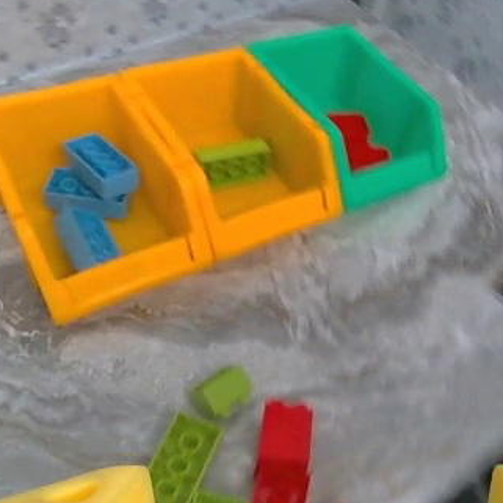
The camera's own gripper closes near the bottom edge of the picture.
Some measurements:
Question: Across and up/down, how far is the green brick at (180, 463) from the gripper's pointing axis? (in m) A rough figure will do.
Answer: Move 0.08m left and 0.20m down.

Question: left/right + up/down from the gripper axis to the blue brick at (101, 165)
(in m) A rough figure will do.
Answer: The gripper should go 0.17m left and 0.06m down.

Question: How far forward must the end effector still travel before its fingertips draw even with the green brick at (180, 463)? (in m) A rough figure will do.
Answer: 0.22m ahead.

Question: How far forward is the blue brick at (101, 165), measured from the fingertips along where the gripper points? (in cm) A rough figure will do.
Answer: 40cm.

